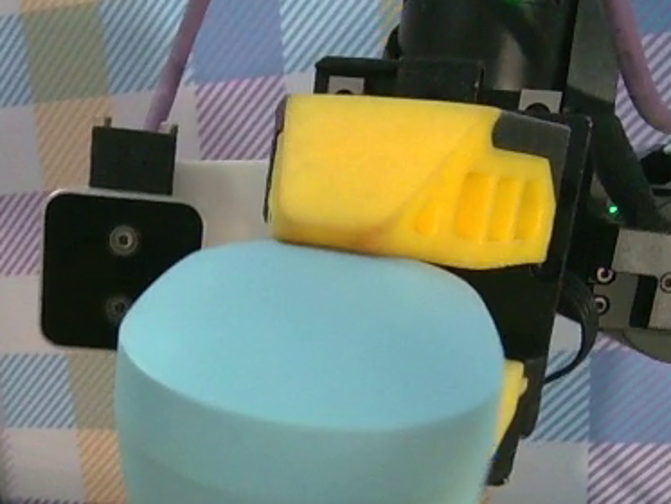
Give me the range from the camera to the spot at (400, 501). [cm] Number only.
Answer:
6.2
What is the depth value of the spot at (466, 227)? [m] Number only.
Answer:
0.114
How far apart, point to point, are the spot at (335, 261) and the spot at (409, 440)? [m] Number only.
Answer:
0.036
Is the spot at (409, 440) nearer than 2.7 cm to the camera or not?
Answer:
No.
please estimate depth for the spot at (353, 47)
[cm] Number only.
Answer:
66.0
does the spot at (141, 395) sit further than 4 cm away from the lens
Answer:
Yes.
